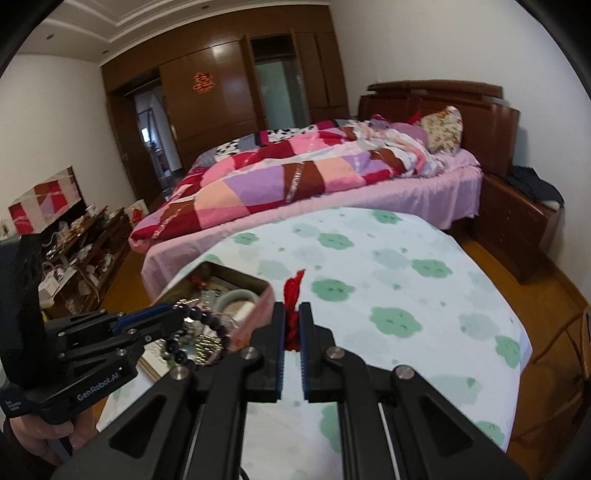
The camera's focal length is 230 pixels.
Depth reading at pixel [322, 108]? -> 2.8 metres.
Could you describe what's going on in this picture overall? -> A black gripper is held up in a bedroom, near an open box of beads and jewelry on a cloth-covered surface. Behind it is a bed with a dark wooden headboard and a colorful, rumpled cover. Dark wooden panels and a cluttered shelf line the rest of the room.
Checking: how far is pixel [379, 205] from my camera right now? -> 0.9 metres.
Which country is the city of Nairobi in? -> Kenya
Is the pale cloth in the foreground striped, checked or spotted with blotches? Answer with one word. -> Blotches
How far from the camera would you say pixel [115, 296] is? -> 1.4 metres.
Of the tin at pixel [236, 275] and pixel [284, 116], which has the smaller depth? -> The tin at pixel [236, 275].
